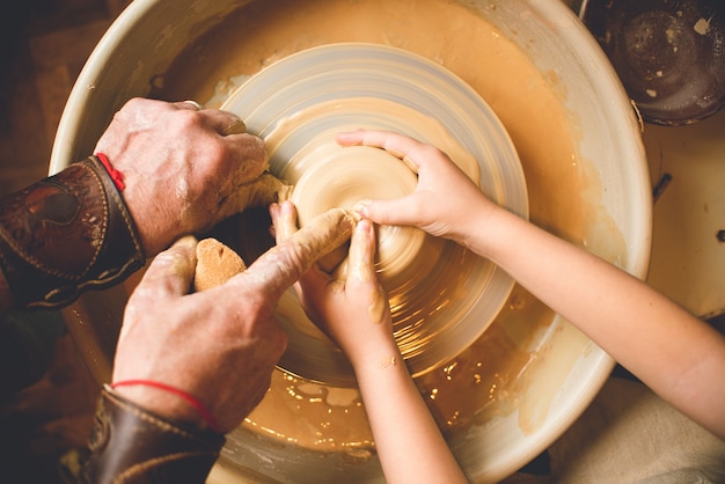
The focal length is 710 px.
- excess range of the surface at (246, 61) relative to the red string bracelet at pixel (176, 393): 187 mm
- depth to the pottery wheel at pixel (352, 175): 518 mm
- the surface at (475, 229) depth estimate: 504 mm
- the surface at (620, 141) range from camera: 540 mm
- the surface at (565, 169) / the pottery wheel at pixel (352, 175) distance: 186 mm
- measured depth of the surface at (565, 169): 585 mm
